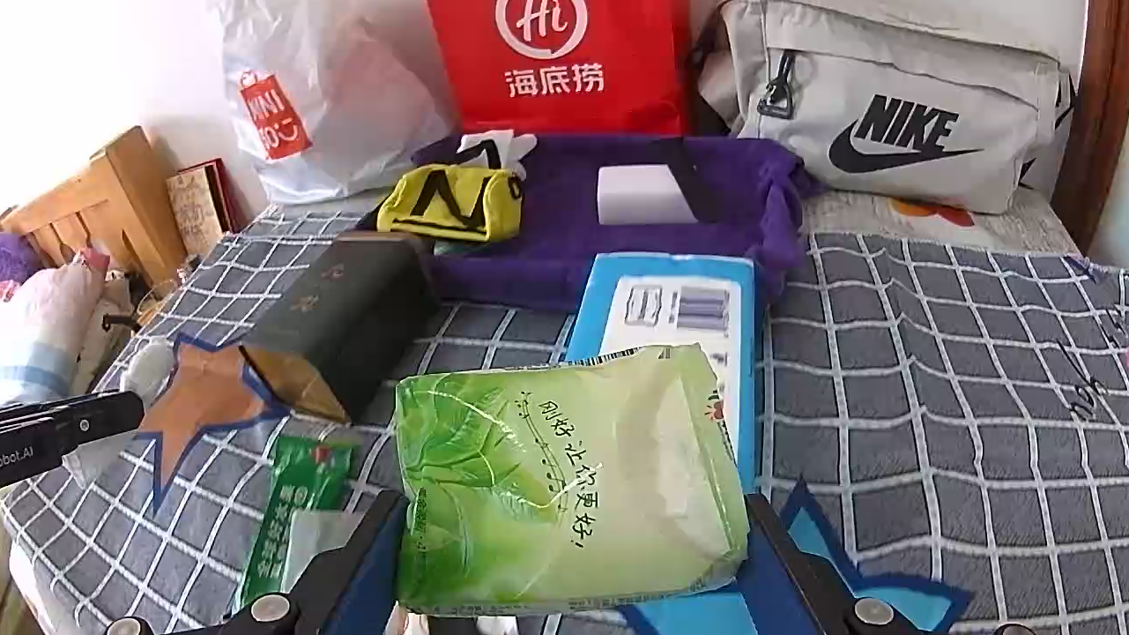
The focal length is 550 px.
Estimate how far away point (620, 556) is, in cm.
10.3
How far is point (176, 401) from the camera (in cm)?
35.6
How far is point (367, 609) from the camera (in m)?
0.083
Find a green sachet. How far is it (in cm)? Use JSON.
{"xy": [583, 485], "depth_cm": 10.9}
